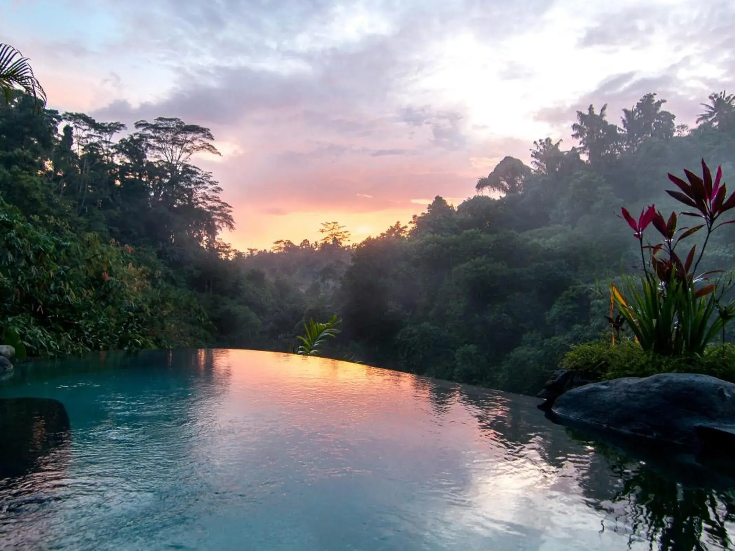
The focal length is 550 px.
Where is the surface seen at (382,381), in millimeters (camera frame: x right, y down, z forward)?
(144, 1089, 5708)

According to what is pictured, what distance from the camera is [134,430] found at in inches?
126

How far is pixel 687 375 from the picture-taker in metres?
3.80

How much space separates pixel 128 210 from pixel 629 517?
24.3 metres

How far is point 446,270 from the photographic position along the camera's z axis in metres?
20.6

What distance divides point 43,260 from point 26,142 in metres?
14.5

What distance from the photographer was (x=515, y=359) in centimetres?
1560

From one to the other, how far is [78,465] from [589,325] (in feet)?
44.1

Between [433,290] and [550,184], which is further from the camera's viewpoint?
[550,184]

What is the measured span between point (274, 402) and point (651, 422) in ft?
8.54

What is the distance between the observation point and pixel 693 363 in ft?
14.3

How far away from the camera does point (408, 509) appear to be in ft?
7.11

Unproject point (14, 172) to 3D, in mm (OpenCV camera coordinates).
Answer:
(-8894, -2591, 13239)

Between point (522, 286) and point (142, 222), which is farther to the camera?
point (142, 222)

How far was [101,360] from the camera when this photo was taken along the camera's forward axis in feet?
23.1

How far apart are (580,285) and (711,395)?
12.5 m

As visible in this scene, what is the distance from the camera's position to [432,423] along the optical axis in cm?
372

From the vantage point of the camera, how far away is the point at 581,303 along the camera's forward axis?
51.2 ft

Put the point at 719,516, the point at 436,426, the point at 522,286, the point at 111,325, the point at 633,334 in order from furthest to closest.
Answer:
the point at 522,286, the point at 111,325, the point at 633,334, the point at 436,426, the point at 719,516

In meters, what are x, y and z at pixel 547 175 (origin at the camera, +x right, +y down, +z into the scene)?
(11.14, -6.25, 35.24)

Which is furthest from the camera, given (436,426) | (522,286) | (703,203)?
(522,286)

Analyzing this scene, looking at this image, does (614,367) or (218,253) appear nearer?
(614,367)

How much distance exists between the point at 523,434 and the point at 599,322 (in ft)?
35.8
